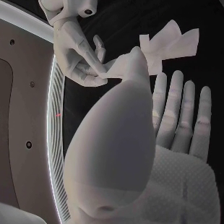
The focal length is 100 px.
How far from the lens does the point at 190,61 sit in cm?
36.3

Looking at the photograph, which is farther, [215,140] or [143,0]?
[143,0]

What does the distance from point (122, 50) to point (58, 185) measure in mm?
1694

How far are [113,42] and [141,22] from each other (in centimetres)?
26.7

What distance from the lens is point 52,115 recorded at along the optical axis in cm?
132.4

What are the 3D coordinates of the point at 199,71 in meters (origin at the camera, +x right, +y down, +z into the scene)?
(0.422, -0.150, 0.333)

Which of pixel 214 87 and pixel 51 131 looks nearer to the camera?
pixel 214 87

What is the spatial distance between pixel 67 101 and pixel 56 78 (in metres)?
0.34

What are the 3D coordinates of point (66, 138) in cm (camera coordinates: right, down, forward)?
(-66.4, 31.5, 138.5)

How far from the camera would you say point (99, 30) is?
86.7 centimetres

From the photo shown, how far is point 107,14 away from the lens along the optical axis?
31.20 inches

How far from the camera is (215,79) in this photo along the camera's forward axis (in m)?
0.28

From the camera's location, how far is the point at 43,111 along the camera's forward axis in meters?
1.23

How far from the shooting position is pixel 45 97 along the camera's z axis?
4.084 ft

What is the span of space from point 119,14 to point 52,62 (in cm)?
112.4

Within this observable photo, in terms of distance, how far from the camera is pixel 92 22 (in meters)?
0.98

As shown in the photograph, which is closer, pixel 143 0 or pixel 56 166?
pixel 143 0

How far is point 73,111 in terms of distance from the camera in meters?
1.21

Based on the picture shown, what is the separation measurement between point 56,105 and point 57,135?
35.2 centimetres

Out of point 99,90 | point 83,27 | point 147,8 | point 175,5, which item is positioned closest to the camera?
point 175,5

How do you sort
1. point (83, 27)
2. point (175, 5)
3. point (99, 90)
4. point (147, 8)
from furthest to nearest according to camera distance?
point (83, 27) > point (99, 90) > point (147, 8) > point (175, 5)

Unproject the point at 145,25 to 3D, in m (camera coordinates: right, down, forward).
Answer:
(0.205, -0.463, 0.529)

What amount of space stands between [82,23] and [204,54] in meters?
1.46
